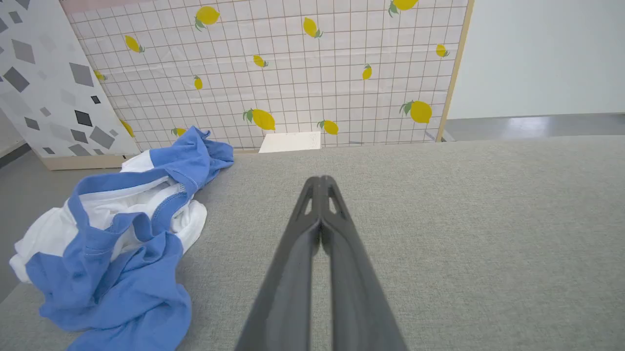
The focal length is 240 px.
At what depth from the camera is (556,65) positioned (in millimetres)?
939

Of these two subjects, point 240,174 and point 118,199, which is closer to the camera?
point 118,199

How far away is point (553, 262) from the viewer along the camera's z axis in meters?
0.216

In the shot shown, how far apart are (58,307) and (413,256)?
297 mm

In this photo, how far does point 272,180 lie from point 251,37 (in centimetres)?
60.8

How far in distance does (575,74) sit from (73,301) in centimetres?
159.6

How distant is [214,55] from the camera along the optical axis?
80.3cm

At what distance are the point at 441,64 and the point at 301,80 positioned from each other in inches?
18.56

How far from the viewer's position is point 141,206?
24.9cm

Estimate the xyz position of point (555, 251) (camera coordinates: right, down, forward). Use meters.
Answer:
(0.244, 0.085, 0.225)

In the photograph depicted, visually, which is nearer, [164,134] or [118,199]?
[118,199]

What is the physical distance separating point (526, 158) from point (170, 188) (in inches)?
20.04

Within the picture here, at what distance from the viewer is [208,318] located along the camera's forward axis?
20.8 centimetres

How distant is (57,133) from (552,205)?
1.596 meters

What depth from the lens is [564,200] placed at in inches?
10.91

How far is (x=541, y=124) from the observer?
1.064 m

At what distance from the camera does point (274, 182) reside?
360 millimetres

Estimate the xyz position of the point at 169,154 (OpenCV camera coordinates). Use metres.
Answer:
(-0.203, -0.018, 0.344)

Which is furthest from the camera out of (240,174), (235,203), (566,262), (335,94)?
(335,94)

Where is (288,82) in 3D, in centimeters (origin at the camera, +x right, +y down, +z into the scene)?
(-7.9, -29.8, 84.9)

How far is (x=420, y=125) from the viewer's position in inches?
36.24

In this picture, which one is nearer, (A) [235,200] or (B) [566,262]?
(B) [566,262]

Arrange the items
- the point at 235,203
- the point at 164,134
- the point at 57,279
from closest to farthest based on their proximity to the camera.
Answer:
the point at 57,279, the point at 235,203, the point at 164,134
